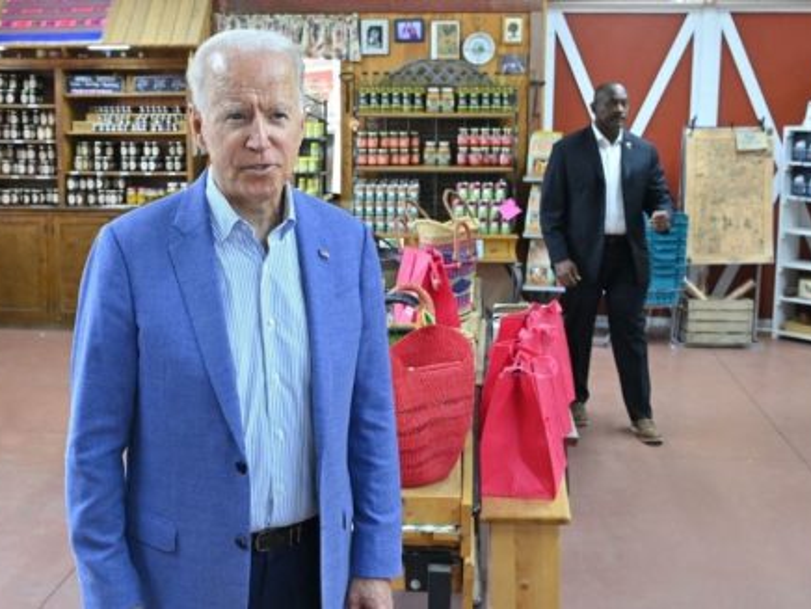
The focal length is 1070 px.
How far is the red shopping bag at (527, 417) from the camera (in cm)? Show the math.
Edge pixels: (523, 351), (515, 498)
True size ≈ 40.0 cm
Size in the image = √((523 - 515)² + (498 - 351)²) = 147 px
Distance from the camera = focal length × true size / size in the image = 1070 × 40.0 / 147 = 291.2 cm
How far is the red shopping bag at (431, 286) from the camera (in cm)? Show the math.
Edge pixels: (412, 246), (435, 323)
True size ≈ 27.3 cm
Size in the image = √((435 - 412)² + (323 - 246)²) = 80 px
Distance from the camera = focal length × true size / size in the image = 1070 × 27.3 / 80 = 365.1 cm
